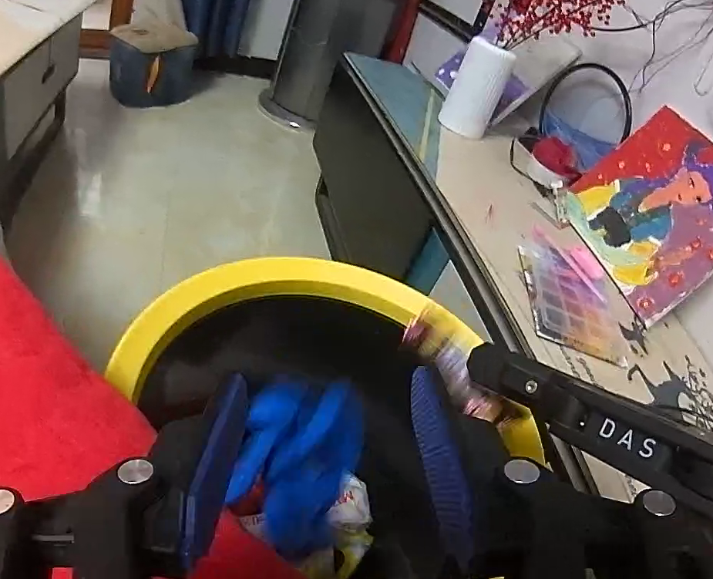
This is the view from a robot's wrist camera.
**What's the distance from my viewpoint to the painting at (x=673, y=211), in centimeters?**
approx. 62.4 cm

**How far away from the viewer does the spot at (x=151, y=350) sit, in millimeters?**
approx. 255 mm

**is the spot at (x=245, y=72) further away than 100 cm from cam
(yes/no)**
yes

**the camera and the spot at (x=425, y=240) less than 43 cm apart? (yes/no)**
no

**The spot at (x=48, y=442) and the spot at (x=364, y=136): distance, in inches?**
approx. 34.9 in

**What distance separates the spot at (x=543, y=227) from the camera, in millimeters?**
approx. 711 mm

